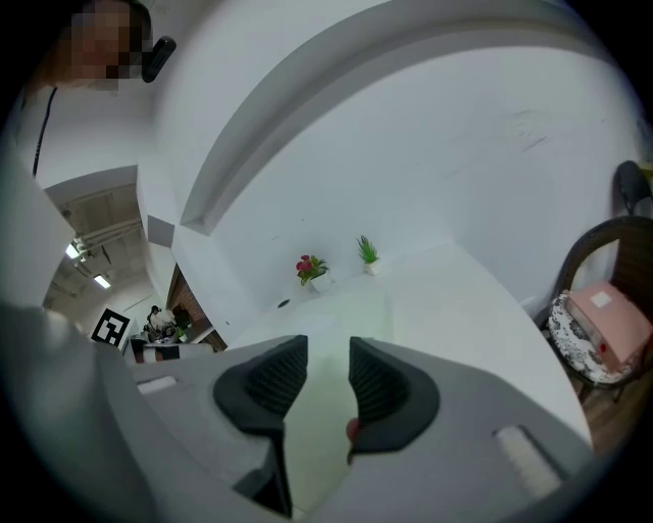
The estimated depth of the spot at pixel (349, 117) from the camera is 40.2 cm.
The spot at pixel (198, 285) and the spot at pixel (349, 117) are 125.2 cm apart.
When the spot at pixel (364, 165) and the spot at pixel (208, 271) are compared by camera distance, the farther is the spot at pixel (208, 271).
